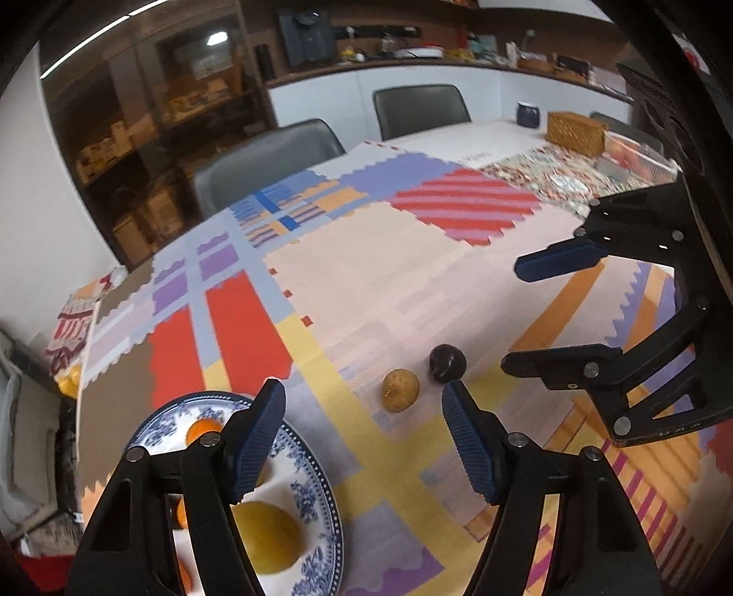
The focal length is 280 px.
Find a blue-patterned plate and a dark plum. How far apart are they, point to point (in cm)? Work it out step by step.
Blue-patterned plate: at (311, 464), depth ≈ 15.7 cm
Dark plum: at (448, 363), depth ≈ 18.1 cm
Offset in the image plane ≈ 10.8 cm
Depth offset = 18.1 - 15.7 = 2.4 cm
Total distance = √(offset in the image plane² + depth offset²) = √(10.8² + 2.4²) = 11.1 cm
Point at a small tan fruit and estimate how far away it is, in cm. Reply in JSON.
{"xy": [399, 389], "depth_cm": 17.3}
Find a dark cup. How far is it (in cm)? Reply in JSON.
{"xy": [528, 113], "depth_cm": 64.0}
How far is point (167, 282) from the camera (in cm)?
36.0
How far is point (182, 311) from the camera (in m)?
0.30
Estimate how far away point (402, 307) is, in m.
0.25
